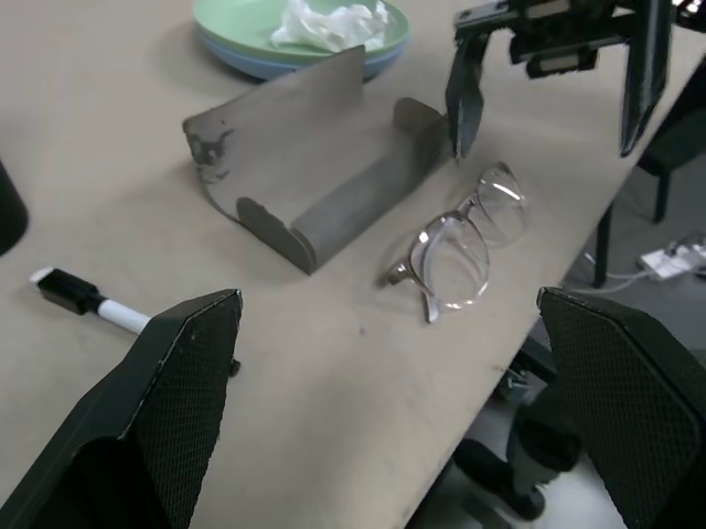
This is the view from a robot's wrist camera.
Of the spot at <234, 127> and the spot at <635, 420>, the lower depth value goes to the spot at <635, 420>.
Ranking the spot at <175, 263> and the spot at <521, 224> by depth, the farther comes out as the spot at <521, 224>.
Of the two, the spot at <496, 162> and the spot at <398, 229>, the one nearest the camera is the spot at <398, 229>.
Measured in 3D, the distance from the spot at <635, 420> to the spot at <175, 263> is 8.4 inches.
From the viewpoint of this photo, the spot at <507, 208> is 11.0 inches away.
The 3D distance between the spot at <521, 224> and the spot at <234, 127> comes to 7.2 inches.
